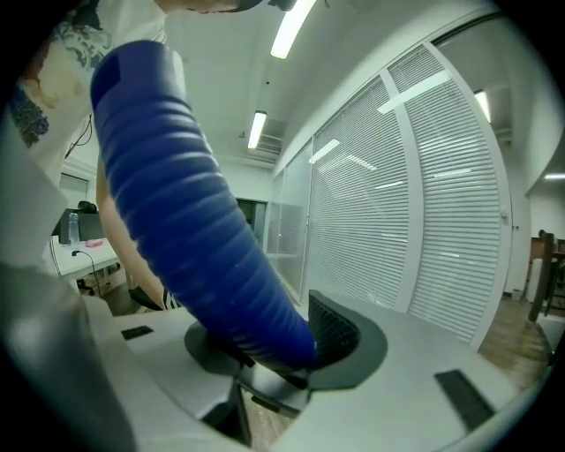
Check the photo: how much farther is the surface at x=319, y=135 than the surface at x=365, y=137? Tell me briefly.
About 0.71 m.
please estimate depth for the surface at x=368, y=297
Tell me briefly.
Around 0.80 m.
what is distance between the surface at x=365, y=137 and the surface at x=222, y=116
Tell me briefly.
~3.43 m
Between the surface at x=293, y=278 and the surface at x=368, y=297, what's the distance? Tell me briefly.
About 1.42 m.
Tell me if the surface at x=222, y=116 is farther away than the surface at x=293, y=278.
Yes.
